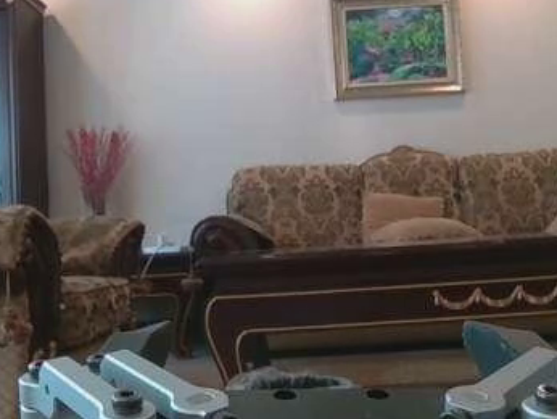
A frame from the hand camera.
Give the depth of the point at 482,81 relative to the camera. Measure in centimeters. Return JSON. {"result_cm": 387.3}
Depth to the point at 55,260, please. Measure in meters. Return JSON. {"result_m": 1.712}
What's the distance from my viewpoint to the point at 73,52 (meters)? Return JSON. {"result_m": 3.983}
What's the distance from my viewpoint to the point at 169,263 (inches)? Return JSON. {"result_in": 120.4}
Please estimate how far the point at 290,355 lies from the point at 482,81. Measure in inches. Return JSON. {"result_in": 83.1}
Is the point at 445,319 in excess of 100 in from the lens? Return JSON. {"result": false}
